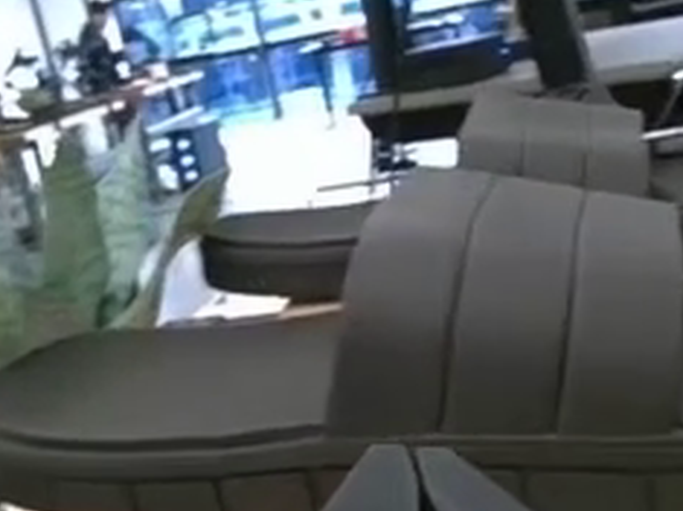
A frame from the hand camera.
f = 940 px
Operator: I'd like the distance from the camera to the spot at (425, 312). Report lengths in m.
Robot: It's 0.205 m away.
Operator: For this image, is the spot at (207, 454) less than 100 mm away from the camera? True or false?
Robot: false
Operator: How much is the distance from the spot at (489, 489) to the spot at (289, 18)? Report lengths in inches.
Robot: It comes to 187.1 in.
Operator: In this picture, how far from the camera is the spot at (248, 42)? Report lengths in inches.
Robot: 185.1 in.
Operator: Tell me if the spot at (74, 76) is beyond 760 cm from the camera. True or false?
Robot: false
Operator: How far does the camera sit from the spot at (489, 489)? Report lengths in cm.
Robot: 9.1 cm.
